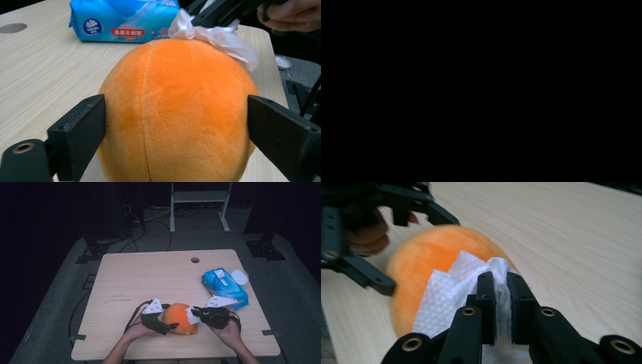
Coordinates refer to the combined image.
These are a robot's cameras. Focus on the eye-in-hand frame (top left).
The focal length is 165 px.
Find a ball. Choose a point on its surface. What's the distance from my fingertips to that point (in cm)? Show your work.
Where the fingertips would meet: at (174, 101), depth ≈ 11.4 cm
Ball: at (178, 113), depth ≈ 7.7 cm
Forward = object depth - fingertip depth = 7.7 - 11.4 = -3.7 cm
Right of the fingertips ≈ -0.1 cm
Down from the fingertips ≈ 0.3 cm
Straight-line distance = sqrt(forward^2 + right^2 + down^2) = sqrt((-3.7)^2 + (-0.1)^2 + 0.3^2) = 3.7 cm
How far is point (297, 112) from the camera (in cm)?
106.9
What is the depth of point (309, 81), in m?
1.294
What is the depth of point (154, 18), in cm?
28.2
